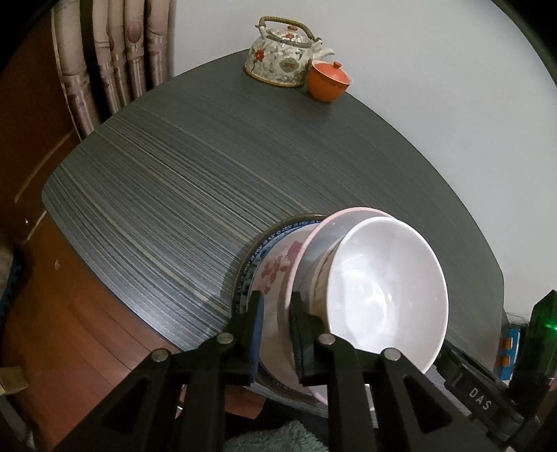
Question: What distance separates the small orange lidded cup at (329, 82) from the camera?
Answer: Roughly 297 millimetres

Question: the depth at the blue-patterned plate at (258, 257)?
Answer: Roughly 187 millimetres

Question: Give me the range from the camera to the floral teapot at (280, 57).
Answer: Roughly 278 millimetres

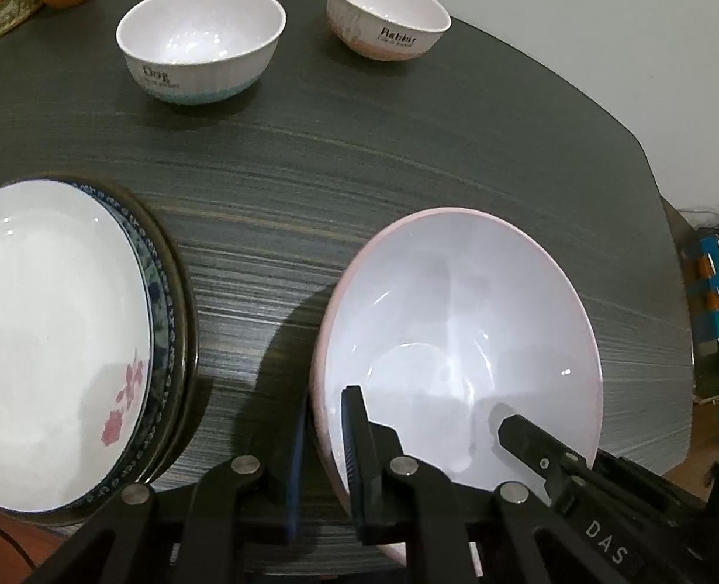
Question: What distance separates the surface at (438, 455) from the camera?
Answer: Roughly 179 millimetres

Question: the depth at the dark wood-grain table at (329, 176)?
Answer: Roughly 225 millimetres

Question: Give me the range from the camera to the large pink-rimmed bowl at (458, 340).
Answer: Roughly 193 millimetres

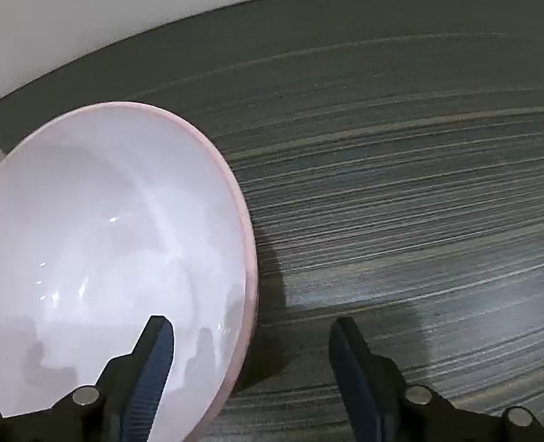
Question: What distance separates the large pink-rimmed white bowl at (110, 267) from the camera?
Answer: Roughly 175 millimetres

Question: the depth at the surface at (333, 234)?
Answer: Roughly 181 millimetres

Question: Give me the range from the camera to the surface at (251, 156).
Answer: Roughly 206 millimetres

